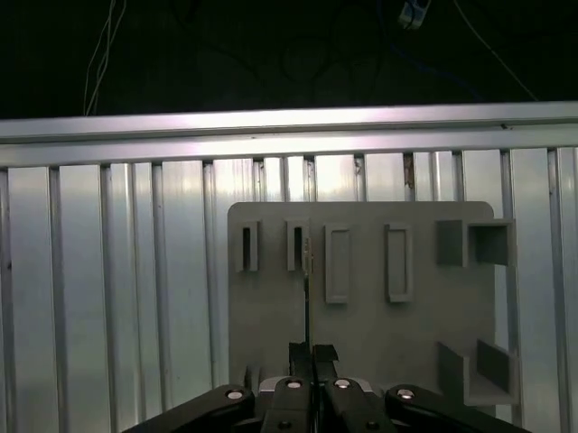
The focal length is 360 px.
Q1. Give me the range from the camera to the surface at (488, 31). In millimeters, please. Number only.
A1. 1135

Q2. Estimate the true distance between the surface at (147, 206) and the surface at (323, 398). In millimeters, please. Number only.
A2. 216

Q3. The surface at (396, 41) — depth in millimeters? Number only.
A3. 1122

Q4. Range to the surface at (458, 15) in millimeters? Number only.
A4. 1132

